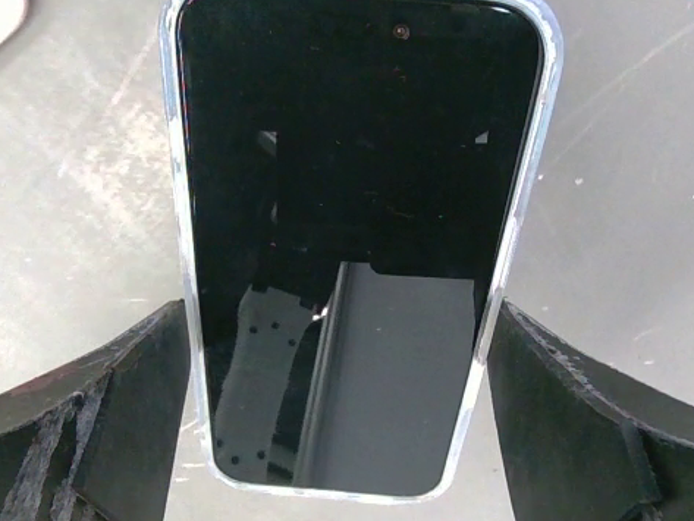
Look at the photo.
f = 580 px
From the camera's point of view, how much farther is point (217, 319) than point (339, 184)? 0.022 metres
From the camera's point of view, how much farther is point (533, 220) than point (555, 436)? 0.138 metres
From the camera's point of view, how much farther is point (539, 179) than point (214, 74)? 0.120 metres
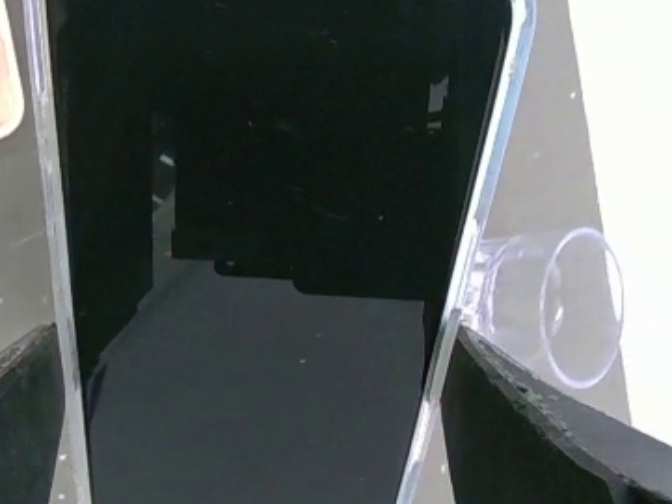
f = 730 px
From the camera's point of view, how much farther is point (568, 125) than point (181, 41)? 0.445 metres
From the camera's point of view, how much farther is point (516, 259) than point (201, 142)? 0.277 metres
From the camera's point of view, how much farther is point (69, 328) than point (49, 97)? 0.023 metres
